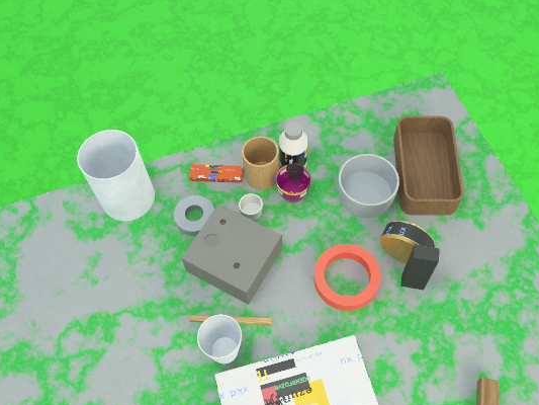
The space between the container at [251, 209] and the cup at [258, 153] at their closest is 25 mm.
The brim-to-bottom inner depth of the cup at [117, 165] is 133 mm.
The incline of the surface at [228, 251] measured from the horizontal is 0°.
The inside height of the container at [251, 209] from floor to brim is 24 mm.
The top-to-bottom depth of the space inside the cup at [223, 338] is 76 mm.
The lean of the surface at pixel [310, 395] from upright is 90°.
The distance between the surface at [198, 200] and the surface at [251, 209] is 93 mm.
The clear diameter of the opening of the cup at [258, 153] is 57 mm.
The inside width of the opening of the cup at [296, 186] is 59 mm.
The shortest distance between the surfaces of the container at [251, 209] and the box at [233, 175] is 43 mm.
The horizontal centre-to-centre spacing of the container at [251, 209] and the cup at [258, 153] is 77 mm.
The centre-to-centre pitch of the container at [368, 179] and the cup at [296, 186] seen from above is 130 mm.
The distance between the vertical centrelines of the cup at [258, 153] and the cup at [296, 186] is 67 mm.
